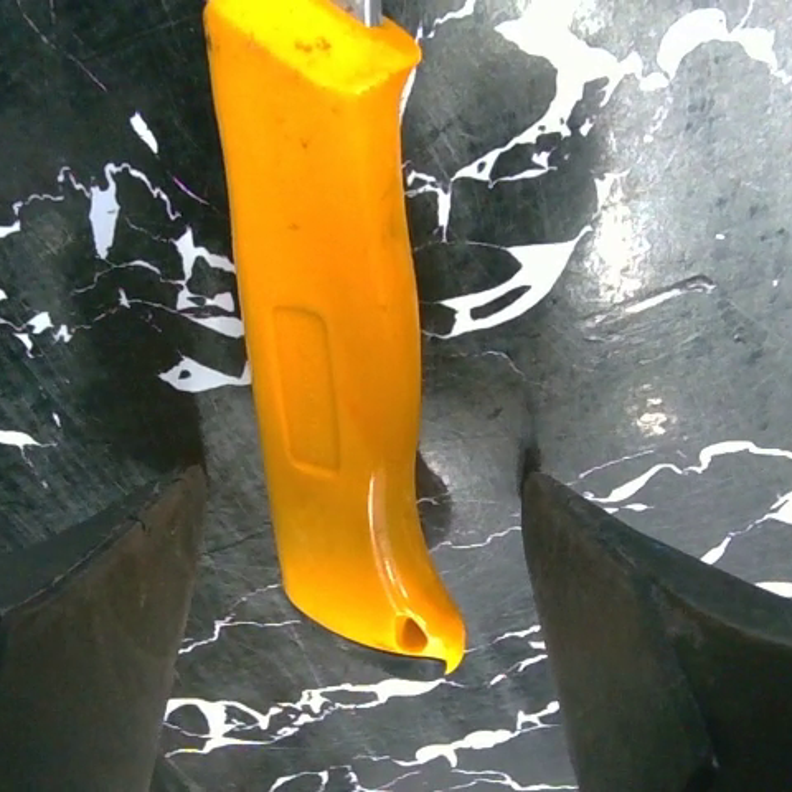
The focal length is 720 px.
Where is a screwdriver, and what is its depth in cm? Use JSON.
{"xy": [312, 61], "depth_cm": 8.8}
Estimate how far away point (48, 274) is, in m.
0.125
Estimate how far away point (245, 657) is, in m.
0.184
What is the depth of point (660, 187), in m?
0.115
